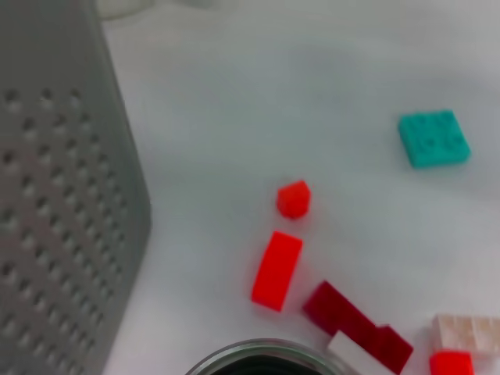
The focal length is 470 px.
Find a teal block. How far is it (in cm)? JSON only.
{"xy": [433, 138], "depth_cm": 27.2}
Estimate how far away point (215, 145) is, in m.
0.286
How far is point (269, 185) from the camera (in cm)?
27.0
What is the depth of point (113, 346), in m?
0.224
